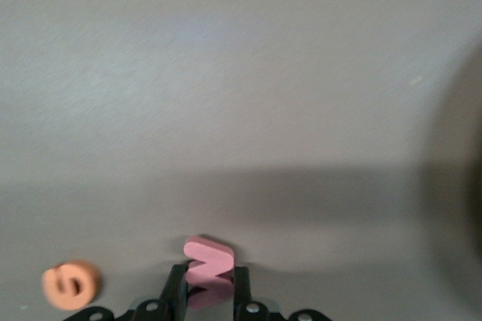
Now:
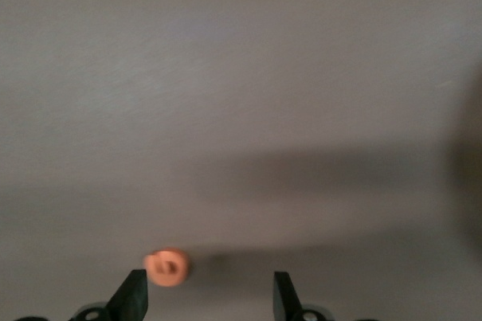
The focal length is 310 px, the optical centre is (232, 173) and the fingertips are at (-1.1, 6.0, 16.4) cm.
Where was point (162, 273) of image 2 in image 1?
[64, 293]
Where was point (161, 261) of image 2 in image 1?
[63, 278]
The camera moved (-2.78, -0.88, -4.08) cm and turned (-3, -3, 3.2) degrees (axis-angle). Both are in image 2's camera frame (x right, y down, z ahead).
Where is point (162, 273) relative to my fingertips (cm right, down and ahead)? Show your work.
In image 1: (64, 293)
Lens distortion: small
With the camera's turn undone = (64, 293) rotated by (3, 3, -3.2) degrees = (93, 280)
Parallax in x = 93 - 162 = -69 px
Pixels from centre = 93 - 232 = -139 px
Depth = (focal length * move right - pixels from centre * move ahead) / parallax = (310 * (-2.78) - (-139) * (-4.08)) / (-69) = (-861.8 - 567.12) / (-69) = -1428.92 / (-69) = 20.7 cm
Right of the camera = (x - centre x) * depth / focal length = (162 - 232) * 20.7 / 310 = -4.7 cm
Down from the camera = (y - centre y) * depth / focal length = (273 - 173) * 20.7 / 310 = 6.7 cm
From the fingertips = (right, down, depth) - fingertips = (-4.7, 6.7, 20.7) - (-1.1, 6.0, 16.4) = (-3.6, 0.7, 4.3) cm
Is that point where the fingertips would close? no
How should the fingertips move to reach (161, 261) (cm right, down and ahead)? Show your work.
In image 1: (63, 278)
Lens distortion: small
With the camera's turn undone = (63, 278) rotated by (3, 3, -3.2) degrees = (91, 266)
Parallax in x = 91 - 161 = -70 px
Pixels from centre = 91 - 232 = -141 px
Depth = (focal length * move right - pixels from centre * move ahead) / parallax = (310 * (-2.78) - (-141) * (-4.08)) / (-70) = (-861.8 - 575.28) / (-70) = -1437.08 / (-70) = 20.5 cm
Right of the camera = (x - centre x) * depth / focal length = (161 - 232) * 20.5 / 310 = -4.7 cm
Down from the camera = (y - centre y) * depth / focal length = (261 - 173) * 20.5 / 310 = 5.8 cm
From the fingertips = (right, down, depth) - fingertips = (-4.7, 5.8, 20.5) - (-1.1, 6.0, 16.4) = (-3.6, -0.2, 4.1) cm
Is that point where the fingertips would close? no
